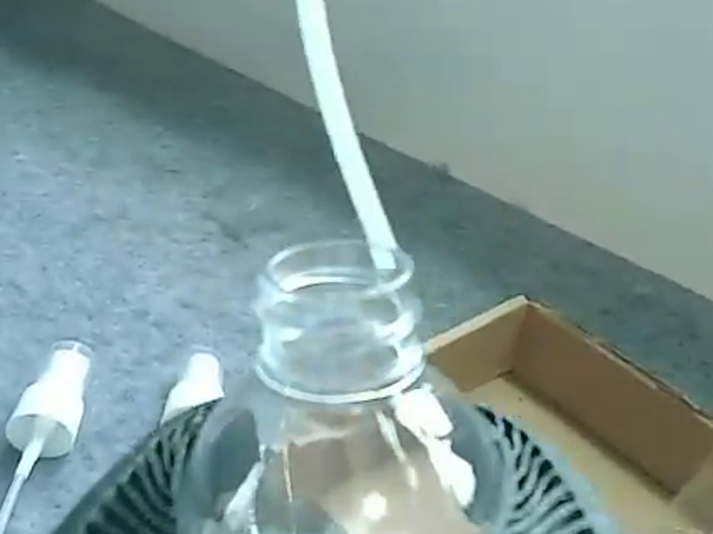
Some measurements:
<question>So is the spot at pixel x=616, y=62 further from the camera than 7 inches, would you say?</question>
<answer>yes</answer>
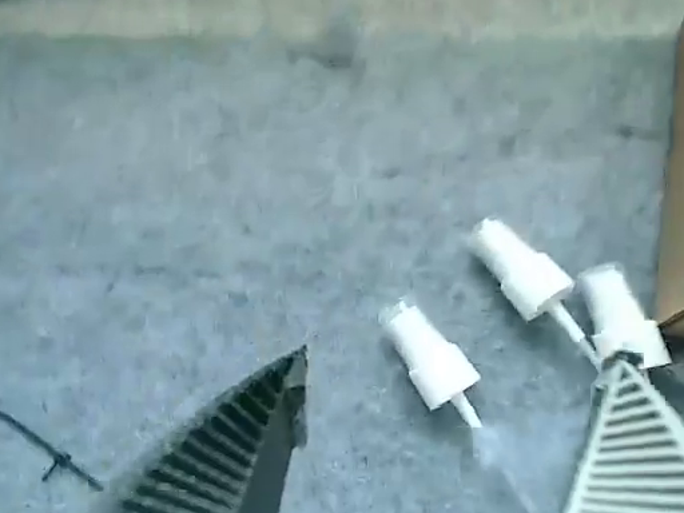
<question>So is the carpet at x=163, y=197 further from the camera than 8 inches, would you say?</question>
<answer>yes</answer>
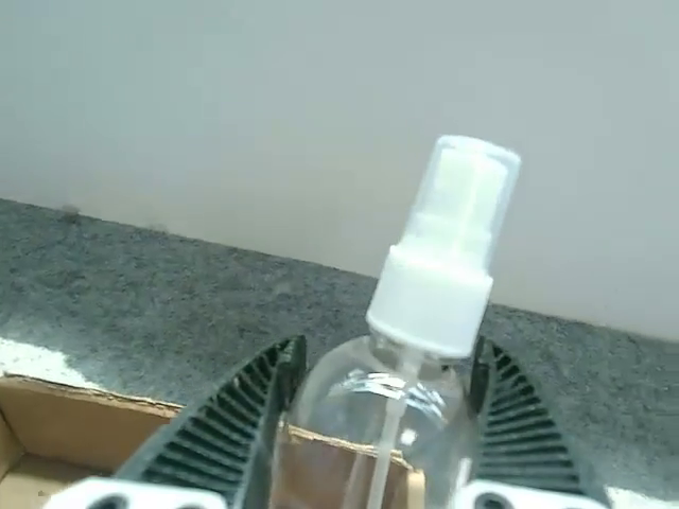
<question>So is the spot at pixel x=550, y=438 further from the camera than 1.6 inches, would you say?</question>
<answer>yes</answer>
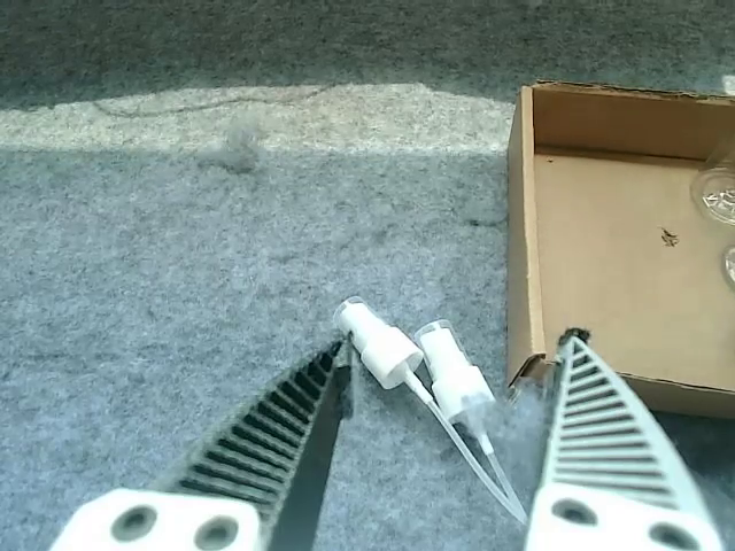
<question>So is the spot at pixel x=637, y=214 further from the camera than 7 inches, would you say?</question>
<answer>yes</answer>
